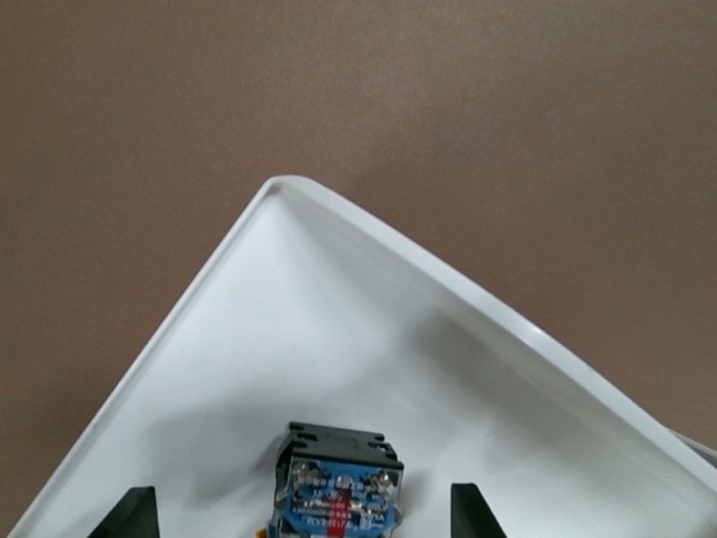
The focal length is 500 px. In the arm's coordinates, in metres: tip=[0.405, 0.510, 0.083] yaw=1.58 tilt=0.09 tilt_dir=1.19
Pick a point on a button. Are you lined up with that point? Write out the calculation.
Button: at (302, 523)
Where the gripper would land: (304, 493)
Gap right in the image ~ -0.001 m
Gap up in the image ~ 0.005 m, after correcting for the viewing angle (in raw pixels, the point is below the landing spot)
Image right, in the arm's axes = (cos(yaw), sin(yaw)) = (cos(1.58), sin(1.58)) = (-0.009, 1.000)
Image up, in the arm's axes = (-sin(yaw), cos(yaw)) = (-1.000, -0.009)
Move = gap right * image right + gap up * image up = -0.001 * (-0.009, 1.000) + 0.005 * (-1.000, -0.009) = (-0.005, -0.001) m
New position = tip + move = (0.405, 0.510) + (-0.005, -0.001) = (0.400, 0.509) m
Distance to move = sqrt((-0.005)**2 + (-0.001)**2) = 0.005 m
Lined up (within 0.02 m)? 0.005 < 0.02, so yes
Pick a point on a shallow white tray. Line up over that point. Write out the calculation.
Shallow white tray: at (310, 324)
Where the gripper would land: (304, 493)
Gap right in the image ~ 0.004 m
Gap up in the image ~ 0.057 m
Image right, in the arm's axes = (cos(yaw), sin(yaw)) = (cos(1.58), sin(1.58)) = (-0.009, 1.000)
Image up, in the arm's axes = (-sin(yaw), cos(yaw)) = (-1.000, -0.009)
Move = gap right * image right + gap up * image up = 0.004 * (-0.009, 1.000) + 0.057 * (-1.000, -0.009) = (-0.057, 0.003) m
New position = tip + move = (0.405, 0.510) + (-0.057, 0.003) = (0.348, 0.513) m
Distance to move = sqrt((-0.057)**2 + 0.003**2) = 0.057 m
Lined up before the move (within 0.02 m)? 0.057 >= 0.02, so no
